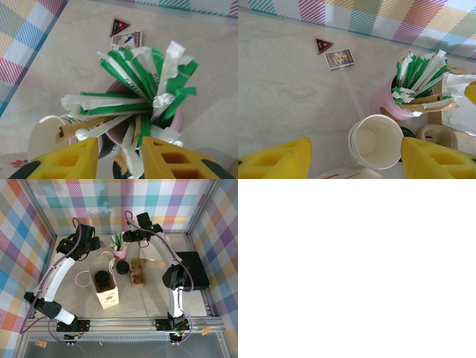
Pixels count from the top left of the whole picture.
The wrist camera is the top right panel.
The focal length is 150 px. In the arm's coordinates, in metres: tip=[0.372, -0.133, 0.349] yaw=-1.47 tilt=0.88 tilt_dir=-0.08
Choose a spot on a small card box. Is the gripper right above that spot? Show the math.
Small card box: pixel (339, 59)
Where the gripper would land: (329, 151)
Gap right in the picture ≈ 0.015 m
Gap up in the picture ≈ 0.272 m
Picture right, in the arm's axes = (cos(yaw), sin(yaw)) = (cos(-1.47), sin(-1.47)) = (0.101, -0.995)
Picture up, in the arm's axes = (-sin(yaw), cos(yaw)) = (0.995, 0.101)
Move = gap right · picture right + gap up · picture up = 0.015 · (0.101, -0.995) + 0.272 · (0.995, 0.101) = (0.272, 0.013) m
New position = tip + move = (0.372, -0.133) + (0.272, 0.013) = (0.644, -0.120) m
Length of the move = √(0.272² + 0.013²) = 0.272 m
Lined up (within 0.02 m)? 0.272 ≥ 0.02, so no
